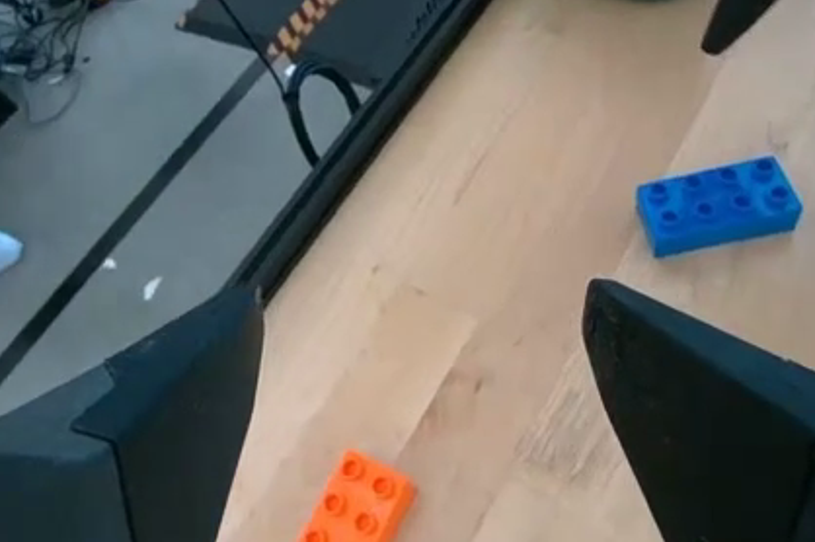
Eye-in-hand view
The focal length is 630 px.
the blue block at pixel 728,203 physical width (m) ... 0.035
range to the blue block at pixel 728,203 (m) ... 0.288
